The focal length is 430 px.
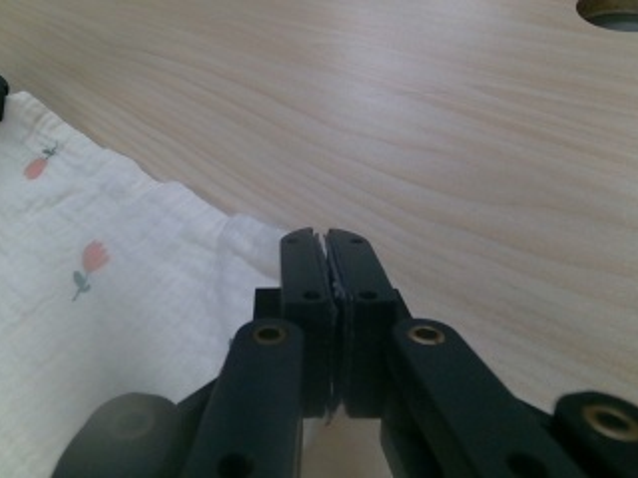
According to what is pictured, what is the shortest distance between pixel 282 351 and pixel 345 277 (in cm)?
2.6

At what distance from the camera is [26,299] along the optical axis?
176 mm

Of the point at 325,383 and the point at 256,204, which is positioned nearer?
the point at 325,383

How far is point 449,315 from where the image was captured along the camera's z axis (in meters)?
0.148

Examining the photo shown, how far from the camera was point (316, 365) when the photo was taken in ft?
0.263

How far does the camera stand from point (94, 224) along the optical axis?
197mm

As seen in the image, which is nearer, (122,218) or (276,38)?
(122,218)

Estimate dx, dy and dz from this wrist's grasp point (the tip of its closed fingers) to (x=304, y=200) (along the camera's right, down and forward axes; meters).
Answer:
(-0.006, -0.023, 0.075)

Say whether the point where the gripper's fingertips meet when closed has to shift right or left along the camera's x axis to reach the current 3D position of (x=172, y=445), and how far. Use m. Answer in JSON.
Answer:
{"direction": "left", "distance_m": 0.017}

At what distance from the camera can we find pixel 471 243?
164 mm

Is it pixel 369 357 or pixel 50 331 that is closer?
pixel 369 357

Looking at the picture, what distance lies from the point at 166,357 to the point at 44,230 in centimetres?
10.3

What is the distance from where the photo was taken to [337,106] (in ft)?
0.731

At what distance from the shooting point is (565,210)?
0.167 metres

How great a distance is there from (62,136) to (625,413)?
0.279 metres

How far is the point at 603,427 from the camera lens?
56mm

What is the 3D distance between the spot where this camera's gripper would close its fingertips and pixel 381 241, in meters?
0.062

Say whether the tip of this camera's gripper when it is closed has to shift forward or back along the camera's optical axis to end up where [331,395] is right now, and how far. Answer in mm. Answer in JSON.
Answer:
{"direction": "back", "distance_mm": 29}

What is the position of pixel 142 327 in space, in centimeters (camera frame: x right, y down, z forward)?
(-6.8, 3.4, 16.1)

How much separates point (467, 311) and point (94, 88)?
0.262m

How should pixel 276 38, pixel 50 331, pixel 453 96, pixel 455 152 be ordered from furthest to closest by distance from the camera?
pixel 276 38 > pixel 453 96 > pixel 455 152 > pixel 50 331

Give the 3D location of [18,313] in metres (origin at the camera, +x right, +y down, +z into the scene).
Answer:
(-0.126, 0.032, 0.171)

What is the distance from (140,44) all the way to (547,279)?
0.292 m

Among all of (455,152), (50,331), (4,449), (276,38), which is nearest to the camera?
(4,449)

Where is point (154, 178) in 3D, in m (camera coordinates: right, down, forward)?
(-0.082, -0.030, 0.210)

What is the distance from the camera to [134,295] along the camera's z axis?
17.0 centimetres

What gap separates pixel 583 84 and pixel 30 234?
0.881ft
